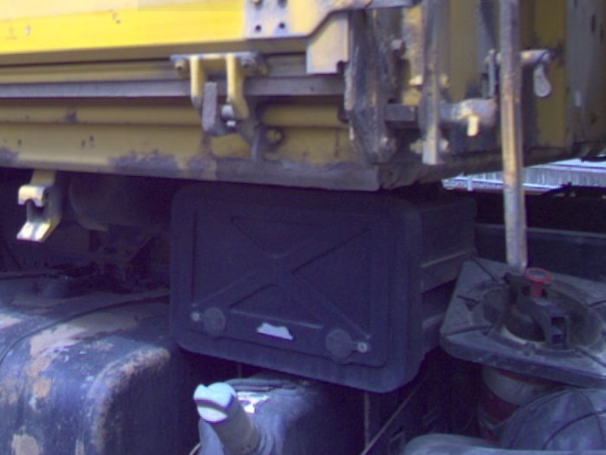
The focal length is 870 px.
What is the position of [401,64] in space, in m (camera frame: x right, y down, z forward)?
(0.11, -0.19, 1.08)

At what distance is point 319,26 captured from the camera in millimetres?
1171

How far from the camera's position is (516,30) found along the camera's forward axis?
1351 mm

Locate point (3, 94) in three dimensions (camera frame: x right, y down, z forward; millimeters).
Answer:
(-521, -222, 1456)

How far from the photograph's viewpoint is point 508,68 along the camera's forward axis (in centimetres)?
134

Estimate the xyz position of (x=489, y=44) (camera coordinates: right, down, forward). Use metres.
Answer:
(0.26, -0.26, 1.32)

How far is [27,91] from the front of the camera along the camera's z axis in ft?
4.69

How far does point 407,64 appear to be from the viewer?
1.08 metres

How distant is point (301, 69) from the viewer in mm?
1213

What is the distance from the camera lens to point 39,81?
1.40m

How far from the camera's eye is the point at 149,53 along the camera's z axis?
4.42ft

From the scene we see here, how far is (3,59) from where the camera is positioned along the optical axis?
1.42 meters
